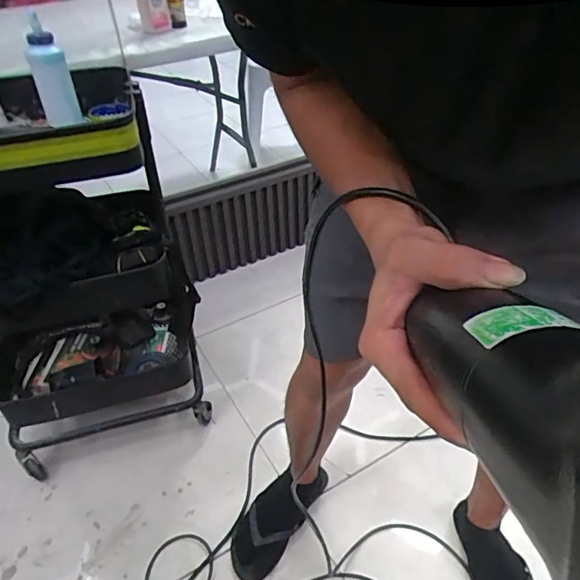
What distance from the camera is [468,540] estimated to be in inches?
38.32

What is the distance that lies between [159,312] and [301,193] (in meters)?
0.663

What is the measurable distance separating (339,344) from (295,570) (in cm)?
57.4

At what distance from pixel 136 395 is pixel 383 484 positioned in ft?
1.918

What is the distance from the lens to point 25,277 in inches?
32.04

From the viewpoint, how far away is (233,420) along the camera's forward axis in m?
1.218

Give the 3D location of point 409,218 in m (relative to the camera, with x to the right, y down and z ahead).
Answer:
(0.084, -0.050, 0.342)

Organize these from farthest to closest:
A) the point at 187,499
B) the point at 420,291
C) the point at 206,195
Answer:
the point at 206,195 → the point at 187,499 → the point at 420,291

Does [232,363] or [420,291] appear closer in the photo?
[420,291]

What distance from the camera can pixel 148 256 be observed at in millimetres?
933

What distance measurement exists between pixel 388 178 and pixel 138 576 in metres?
0.948

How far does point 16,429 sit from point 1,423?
6.90 inches

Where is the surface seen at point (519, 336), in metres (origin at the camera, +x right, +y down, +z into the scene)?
(0.086, 0.017, 0.181)

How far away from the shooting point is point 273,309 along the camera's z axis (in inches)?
58.80

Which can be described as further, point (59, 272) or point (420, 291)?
point (59, 272)

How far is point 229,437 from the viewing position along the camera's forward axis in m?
1.184

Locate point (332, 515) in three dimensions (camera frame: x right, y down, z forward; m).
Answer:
(0.090, 0.479, 1.029)

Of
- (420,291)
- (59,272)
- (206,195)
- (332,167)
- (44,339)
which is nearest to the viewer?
(420,291)

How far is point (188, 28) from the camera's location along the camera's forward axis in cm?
134.3

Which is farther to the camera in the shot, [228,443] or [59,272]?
[228,443]

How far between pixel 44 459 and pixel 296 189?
1.065 metres

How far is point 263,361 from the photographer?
135.4 cm

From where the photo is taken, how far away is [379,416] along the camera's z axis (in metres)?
1.194
